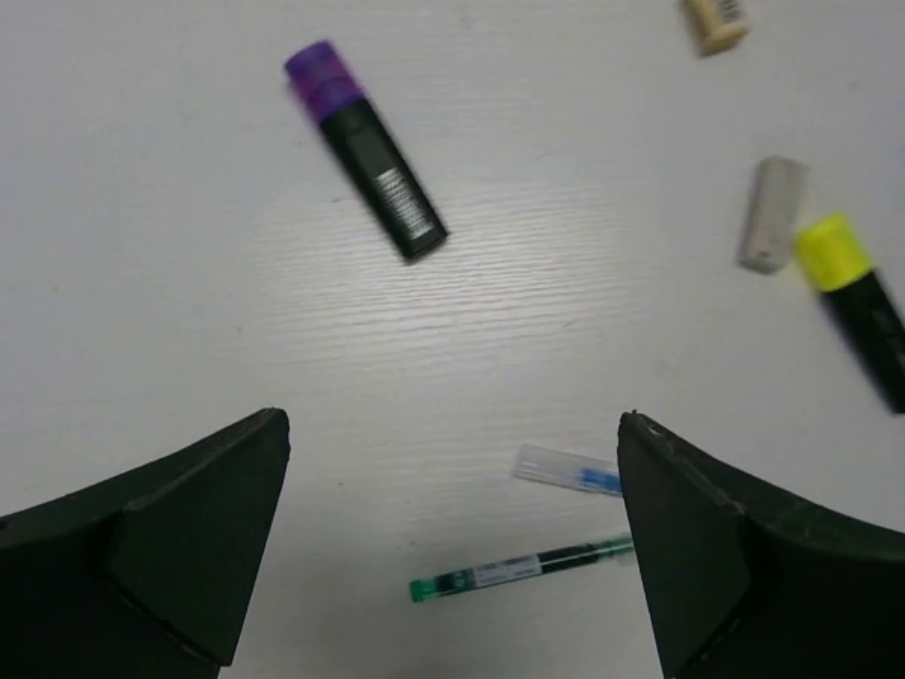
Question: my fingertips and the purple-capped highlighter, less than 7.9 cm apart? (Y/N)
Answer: N

